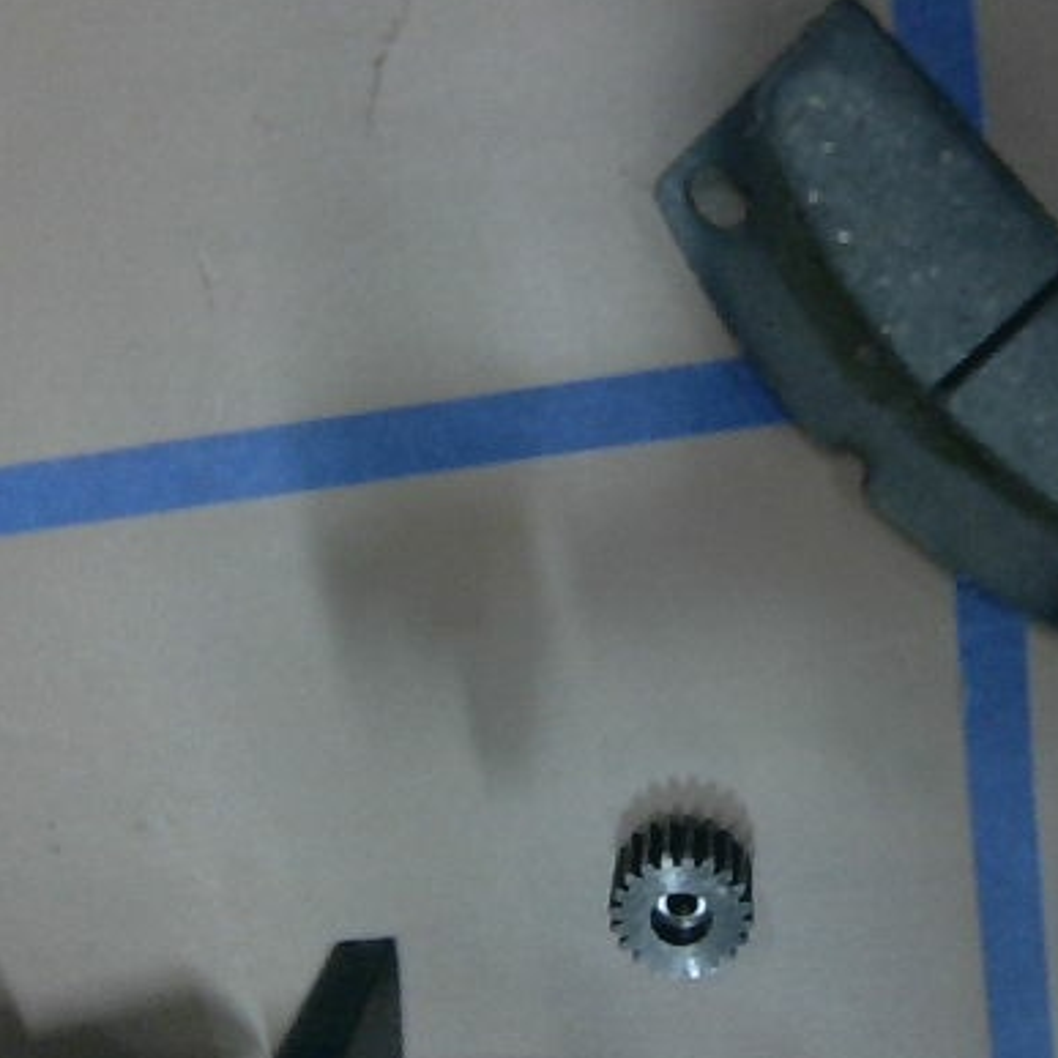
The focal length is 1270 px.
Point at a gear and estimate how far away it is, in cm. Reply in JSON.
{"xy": [684, 876], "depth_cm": 18.8}
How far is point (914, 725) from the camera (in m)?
0.190
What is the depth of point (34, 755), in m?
0.196
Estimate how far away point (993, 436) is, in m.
0.165
